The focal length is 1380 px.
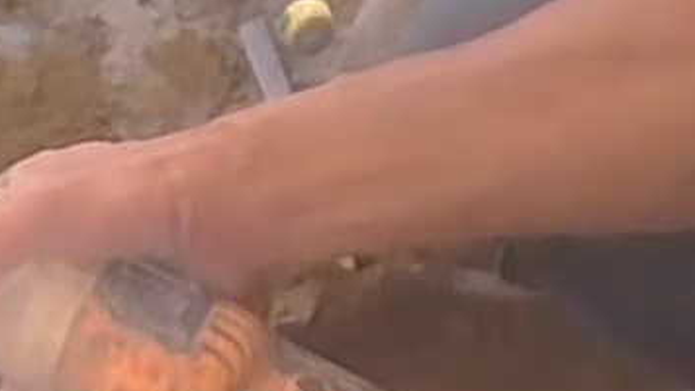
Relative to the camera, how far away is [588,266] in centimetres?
54.7

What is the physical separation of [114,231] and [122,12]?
0.36 m

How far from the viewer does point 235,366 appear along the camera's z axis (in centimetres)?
50.4

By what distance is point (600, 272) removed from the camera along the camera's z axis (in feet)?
1.79

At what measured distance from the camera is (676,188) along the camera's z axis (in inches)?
17.74

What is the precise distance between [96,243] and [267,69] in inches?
12.13

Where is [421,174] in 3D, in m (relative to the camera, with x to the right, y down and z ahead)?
(0.026, -0.007, 0.485)

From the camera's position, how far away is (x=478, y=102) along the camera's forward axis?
46.9 centimetres

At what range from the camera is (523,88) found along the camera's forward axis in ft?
1.51

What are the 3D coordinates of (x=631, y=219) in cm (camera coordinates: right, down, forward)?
(9.4, 0.8, 46.9)

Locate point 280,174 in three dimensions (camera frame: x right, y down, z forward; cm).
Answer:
(-2.4, -0.7, 50.2)

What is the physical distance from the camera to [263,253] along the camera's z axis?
51.8cm

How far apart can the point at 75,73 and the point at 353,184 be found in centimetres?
35.3

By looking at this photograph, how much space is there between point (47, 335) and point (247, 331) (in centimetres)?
7.5

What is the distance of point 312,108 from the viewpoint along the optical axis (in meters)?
0.50

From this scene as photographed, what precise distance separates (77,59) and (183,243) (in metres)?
0.33

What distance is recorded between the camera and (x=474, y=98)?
18.50 inches
